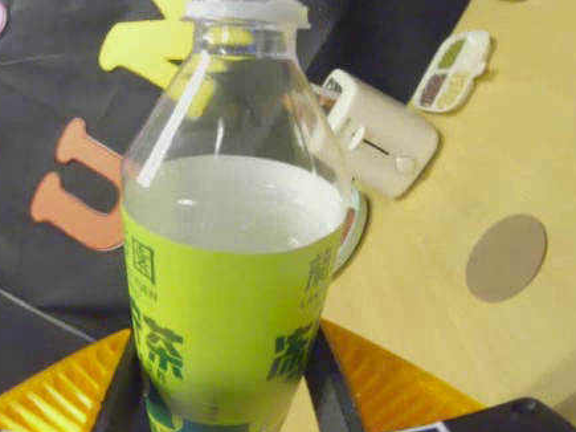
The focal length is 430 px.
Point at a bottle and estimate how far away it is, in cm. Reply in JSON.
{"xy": [233, 186], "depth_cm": 9.3}
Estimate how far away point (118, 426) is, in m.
0.091
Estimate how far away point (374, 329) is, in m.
0.468
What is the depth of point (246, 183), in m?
0.093
